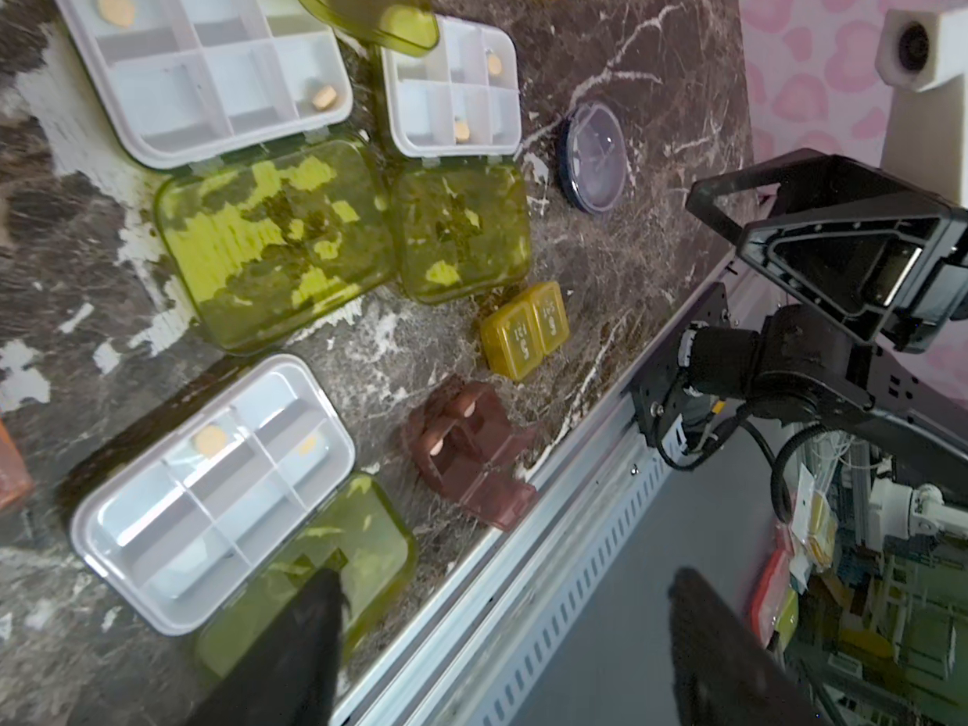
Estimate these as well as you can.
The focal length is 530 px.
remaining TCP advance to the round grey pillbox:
311 millimeters
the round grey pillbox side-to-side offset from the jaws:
right by 62 millimeters
